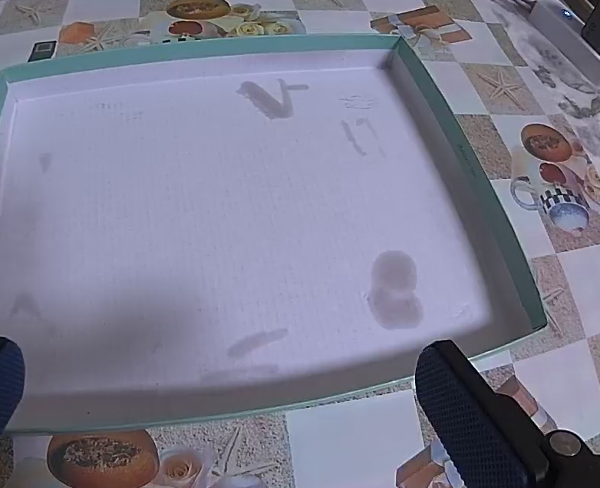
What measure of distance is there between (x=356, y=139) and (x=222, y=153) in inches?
3.49

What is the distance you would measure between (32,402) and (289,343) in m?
0.13

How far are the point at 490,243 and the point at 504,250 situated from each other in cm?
1.1

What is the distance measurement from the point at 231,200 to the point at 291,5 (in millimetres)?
212

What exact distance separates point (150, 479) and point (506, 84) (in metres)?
0.39

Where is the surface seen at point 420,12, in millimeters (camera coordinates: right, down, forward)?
(121, -212, 397)

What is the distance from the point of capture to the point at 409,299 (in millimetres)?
252

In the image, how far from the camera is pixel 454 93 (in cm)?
34.9

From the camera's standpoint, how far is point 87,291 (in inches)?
8.76

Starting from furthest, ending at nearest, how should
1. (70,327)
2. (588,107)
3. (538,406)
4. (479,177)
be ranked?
(588,107)
(479,177)
(538,406)
(70,327)

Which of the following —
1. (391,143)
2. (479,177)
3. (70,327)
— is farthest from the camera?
(391,143)

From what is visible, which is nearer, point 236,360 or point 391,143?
point 236,360

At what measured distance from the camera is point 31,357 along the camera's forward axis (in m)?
0.20

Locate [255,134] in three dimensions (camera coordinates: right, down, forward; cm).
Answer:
(-2.7, -6.8, 29.0)

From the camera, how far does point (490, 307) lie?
0.26m

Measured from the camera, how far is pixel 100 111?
280mm

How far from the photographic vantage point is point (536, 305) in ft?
0.77

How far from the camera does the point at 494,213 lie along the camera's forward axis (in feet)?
0.87

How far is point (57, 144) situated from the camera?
261mm

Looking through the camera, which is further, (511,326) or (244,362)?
(511,326)

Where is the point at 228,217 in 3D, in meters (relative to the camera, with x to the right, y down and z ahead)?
(-0.040, -0.014, 0.258)

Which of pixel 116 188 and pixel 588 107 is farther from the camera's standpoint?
pixel 588 107

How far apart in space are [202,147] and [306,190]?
2.73 inches
